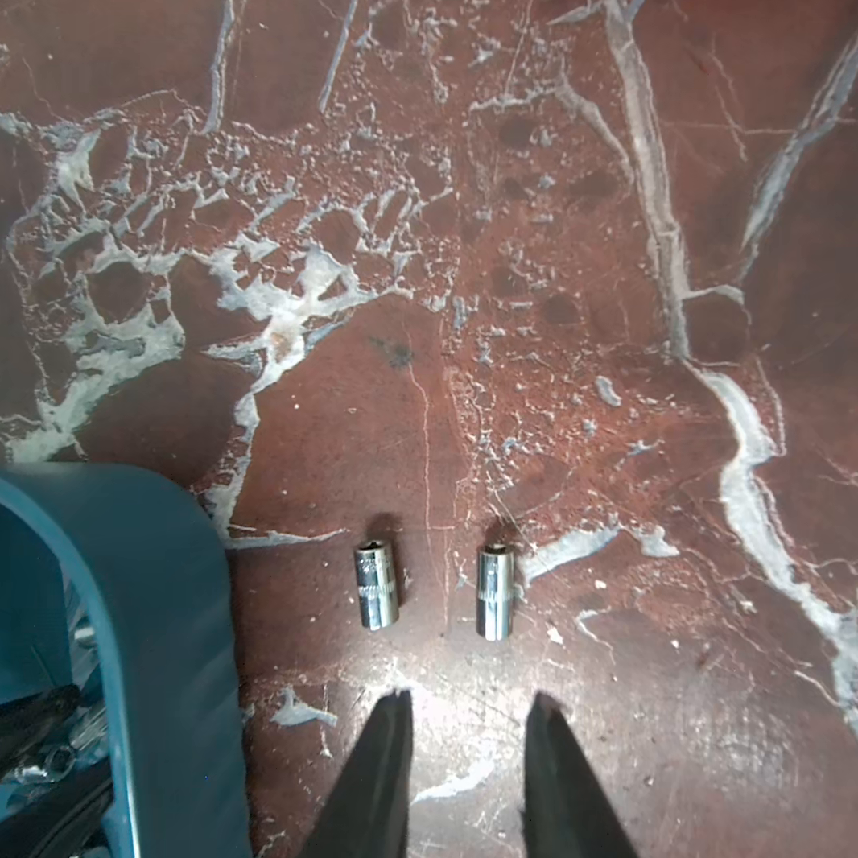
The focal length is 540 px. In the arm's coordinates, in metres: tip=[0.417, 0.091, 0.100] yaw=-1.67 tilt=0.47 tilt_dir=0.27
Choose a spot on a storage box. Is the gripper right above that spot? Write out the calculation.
Storage box: at (172, 607)
Spot straight below the gripper: (510, 579)
Error right in the picture ≈ -0.095 m
Error up in the picture ≈ -0.004 m
Picture right, in the arm's axes = (cos(yaw), sin(yaw)) = (cos(-1.67), sin(-1.67)) = (-0.099, -0.995)
Picture up, in the arm's axes = (-sin(yaw), cos(yaw)) = (0.995, -0.099)
Move = error right × picture right + error up × picture up = -0.095 × (-0.099, -0.995) + (-0.004) × (0.995, -0.099) = (0.005, 0.095) m
Target = tip + move = (0.417, 0.091) + (0.005, 0.095) = (0.422, 0.186) m
Length of the move = √(0.005² + 0.095²) = 0.095 m
Lined up (within 0.02 m)? 0.095 ≥ 0.02, so no
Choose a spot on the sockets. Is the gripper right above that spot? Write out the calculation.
Sockets: at (378, 584)
Spot straight below the gripper: (510, 579)
Error right in the picture ≈ -0.044 m
Error up in the picture ≈ -0.004 m
Picture right, in the arm's axes = (cos(yaw), sin(yaw)) = (cos(-1.67), sin(-1.67)) = (-0.099, -0.995)
Picture up, in the arm's axes = (-sin(yaw), cos(yaw)) = (0.995, -0.099)
Move = error right × picture right + error up × picture up = -0.044 × (-0.099, -0.995) + (-0.004) × (0.995, -0.099) = (0.000, 0.044) m
Target = tip + move = (0.417, 0.091) + (0.000, 0.044) = (0.417, 0.135) m
Length of the move = √(0.000² + 0.044²) = 0.044 m
Lined up (within 0.02 m)? 0.044 ≥ 0.02, so no
